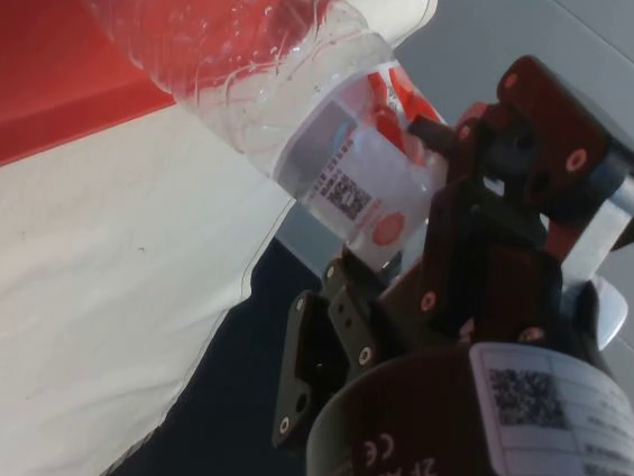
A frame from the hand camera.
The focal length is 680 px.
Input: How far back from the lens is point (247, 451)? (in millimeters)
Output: 1200 mm
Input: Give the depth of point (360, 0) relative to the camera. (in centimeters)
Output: 51 cm
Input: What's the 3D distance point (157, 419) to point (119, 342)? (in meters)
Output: 0.49 m
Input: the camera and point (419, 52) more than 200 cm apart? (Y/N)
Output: N
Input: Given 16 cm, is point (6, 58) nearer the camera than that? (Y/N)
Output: N
